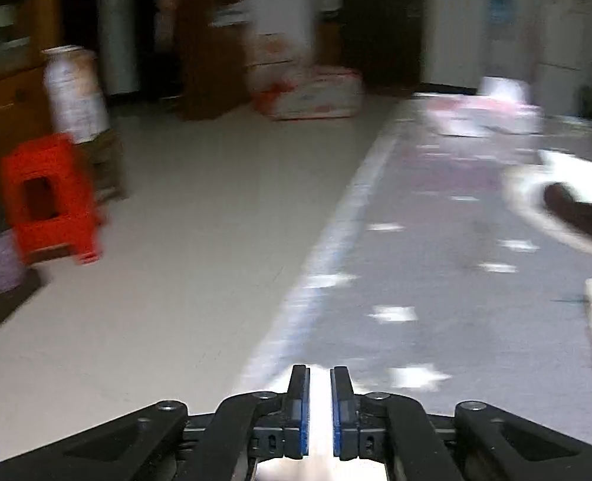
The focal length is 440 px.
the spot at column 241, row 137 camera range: 3.162m
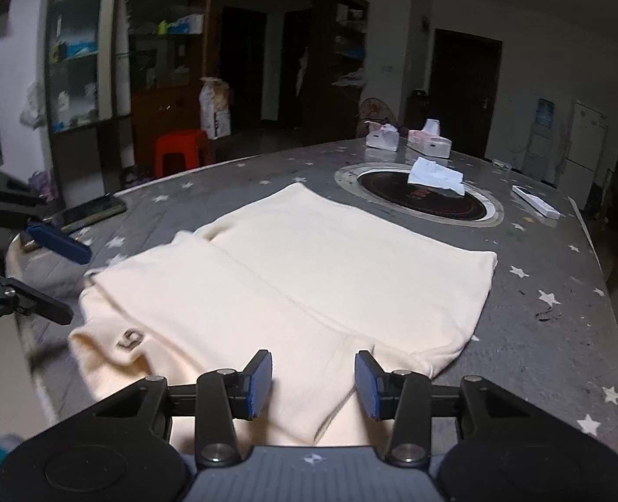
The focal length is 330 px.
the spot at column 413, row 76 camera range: 3.929m
